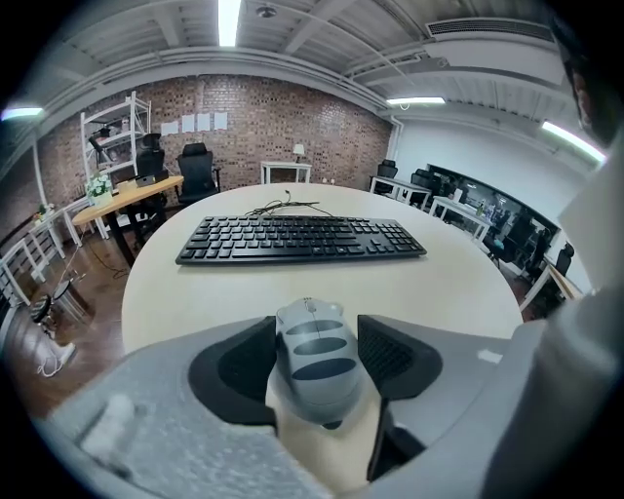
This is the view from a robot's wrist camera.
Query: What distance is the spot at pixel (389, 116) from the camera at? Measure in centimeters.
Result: 273.2
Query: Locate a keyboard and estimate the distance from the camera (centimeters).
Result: (301, 238), 23.9 cm
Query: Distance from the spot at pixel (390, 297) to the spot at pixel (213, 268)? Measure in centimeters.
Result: 24.2
